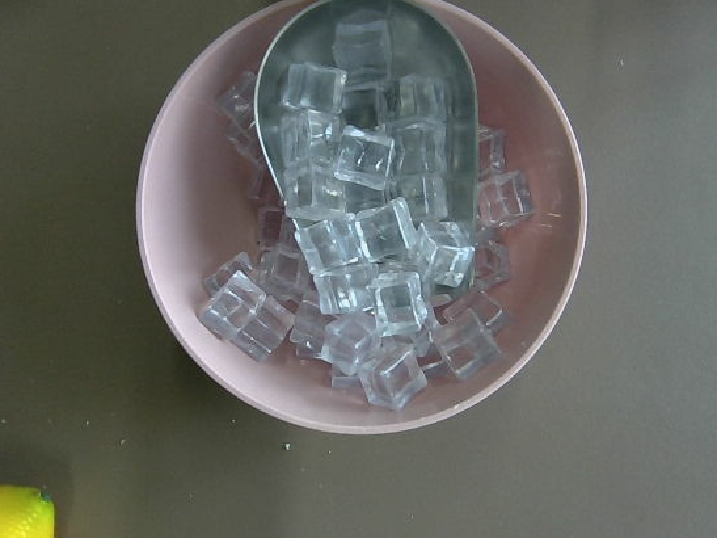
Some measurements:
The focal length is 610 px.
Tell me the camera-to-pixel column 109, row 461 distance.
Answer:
36.1 cm.
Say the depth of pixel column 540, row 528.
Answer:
36.2 cm.
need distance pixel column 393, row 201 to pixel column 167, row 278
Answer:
11.1 cm.
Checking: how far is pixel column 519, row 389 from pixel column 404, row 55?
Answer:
20.5 cm.
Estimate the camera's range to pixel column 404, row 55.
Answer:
28.2 cm.
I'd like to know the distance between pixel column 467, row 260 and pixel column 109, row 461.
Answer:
24.8 cm.
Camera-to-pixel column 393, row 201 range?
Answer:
27.7 cm.
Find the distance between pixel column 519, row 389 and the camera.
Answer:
36.7 cm.
